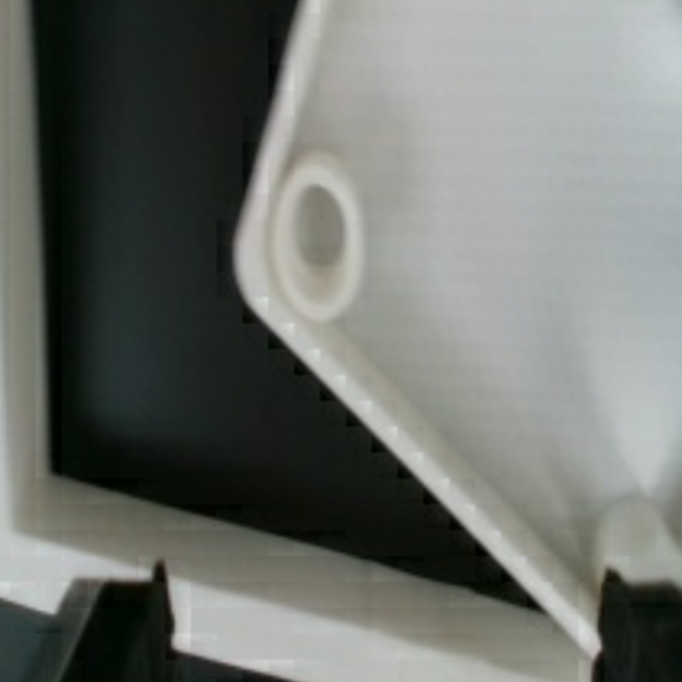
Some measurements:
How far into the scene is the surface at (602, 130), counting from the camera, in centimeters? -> 20.6
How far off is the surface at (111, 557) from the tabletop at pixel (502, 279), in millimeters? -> 181
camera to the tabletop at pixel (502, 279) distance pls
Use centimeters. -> 21.8
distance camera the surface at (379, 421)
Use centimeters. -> 20.0
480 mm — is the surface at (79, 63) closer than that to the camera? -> Yes
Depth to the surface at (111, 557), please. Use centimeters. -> 22.2
